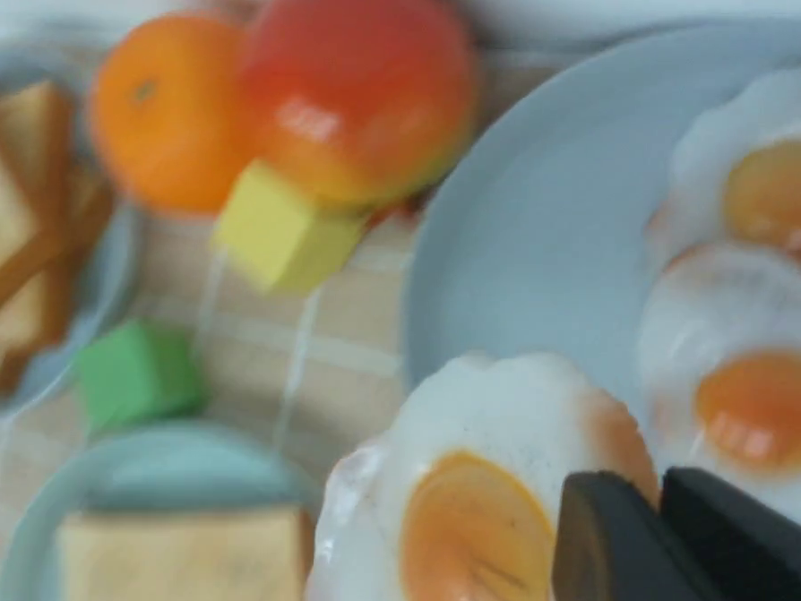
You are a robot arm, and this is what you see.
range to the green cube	31 centimetres
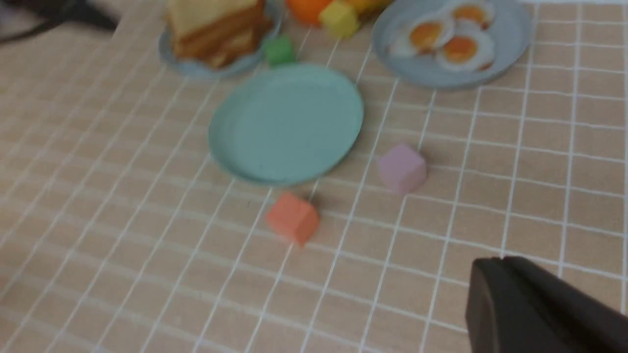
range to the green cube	57 centimetres
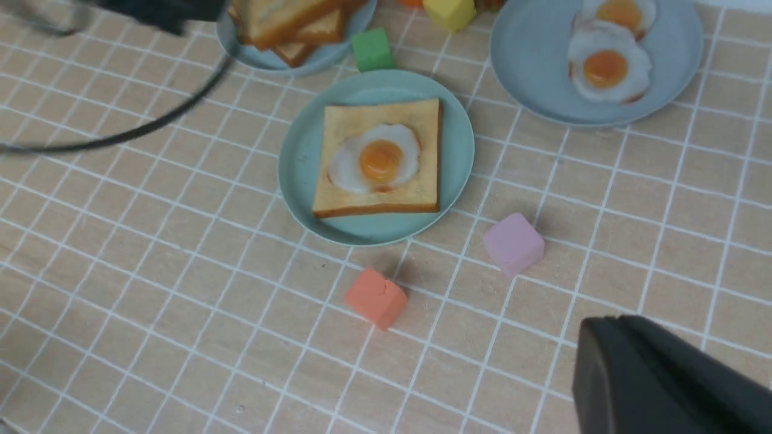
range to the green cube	54 centimetres
